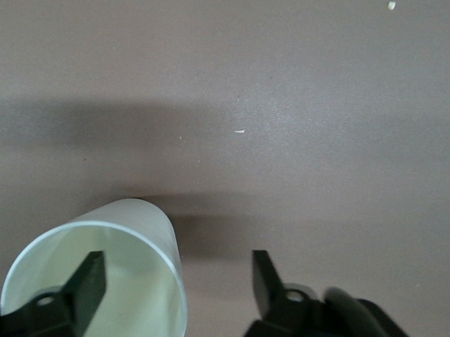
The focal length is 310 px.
With respect to the fingers, the cup is located on the left.
The cup has a depth from the camera of 7.1 inches.
In the eye-in-hand camera, the up/down gap between the gripper's aim and the cup is 1.3 inches down.
